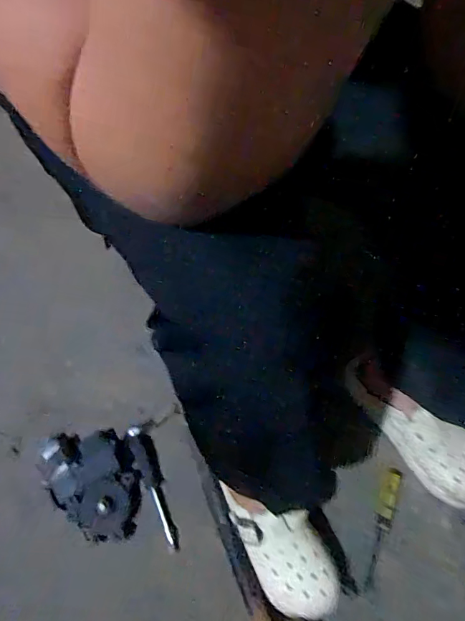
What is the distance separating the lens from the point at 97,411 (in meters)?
0.714

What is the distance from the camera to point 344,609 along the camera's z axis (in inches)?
22.20

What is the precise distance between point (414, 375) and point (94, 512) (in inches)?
19.13

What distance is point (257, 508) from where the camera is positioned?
0.554 meters

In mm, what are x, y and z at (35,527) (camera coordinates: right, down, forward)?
(-292, 322, 619)

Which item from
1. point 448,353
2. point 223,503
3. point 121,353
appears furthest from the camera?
point 121,353

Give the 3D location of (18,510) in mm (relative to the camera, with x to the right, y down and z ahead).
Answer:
(-321, 301, 628)

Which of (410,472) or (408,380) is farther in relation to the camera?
(410,472)

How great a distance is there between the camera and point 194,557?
0.599 meters

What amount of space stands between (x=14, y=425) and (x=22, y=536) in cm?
17.0

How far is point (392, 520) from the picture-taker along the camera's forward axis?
61.0cm

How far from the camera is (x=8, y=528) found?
0.613m

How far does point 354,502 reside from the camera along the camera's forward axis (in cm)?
62.4

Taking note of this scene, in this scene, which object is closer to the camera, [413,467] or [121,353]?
[413,467]

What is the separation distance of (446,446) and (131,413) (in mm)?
491

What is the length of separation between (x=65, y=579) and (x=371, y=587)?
0.428 m

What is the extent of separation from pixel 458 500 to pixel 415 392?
0.195 metres

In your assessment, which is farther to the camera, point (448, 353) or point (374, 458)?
point (374, 458)

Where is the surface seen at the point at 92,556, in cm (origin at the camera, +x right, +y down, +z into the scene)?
(-20.4, 35.6, 60.5)

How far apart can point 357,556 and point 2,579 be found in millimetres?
500

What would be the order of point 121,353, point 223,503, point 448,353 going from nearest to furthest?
1. point 448,353
2. point 223,503
3. point 121,353

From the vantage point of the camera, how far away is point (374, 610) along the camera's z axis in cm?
56.7

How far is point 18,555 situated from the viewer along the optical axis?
597 millimetres
